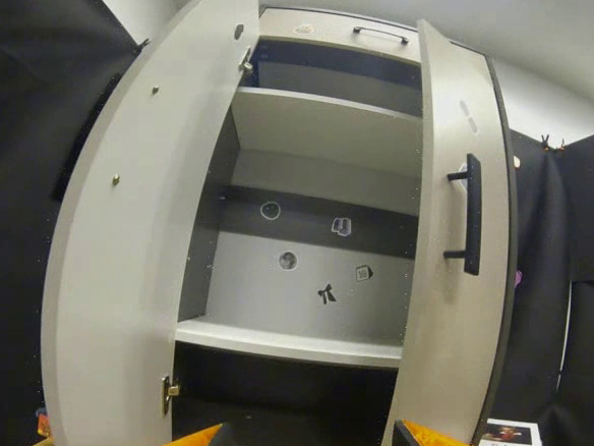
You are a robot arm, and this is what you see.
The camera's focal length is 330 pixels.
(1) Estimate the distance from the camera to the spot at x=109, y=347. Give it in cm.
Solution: Roughly 20.0 centimetres
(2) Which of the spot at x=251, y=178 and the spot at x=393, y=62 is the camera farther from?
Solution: The spot at x=251, y=178
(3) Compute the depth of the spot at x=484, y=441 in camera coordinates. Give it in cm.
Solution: Roughly 41.2 centimetres
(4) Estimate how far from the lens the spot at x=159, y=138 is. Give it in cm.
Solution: Roughly 26.5 centimetres
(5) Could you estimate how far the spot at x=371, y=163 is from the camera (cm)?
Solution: Roughly 70.3 centimetres
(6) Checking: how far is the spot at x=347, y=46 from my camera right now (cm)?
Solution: Roughly 54.6 centimetres
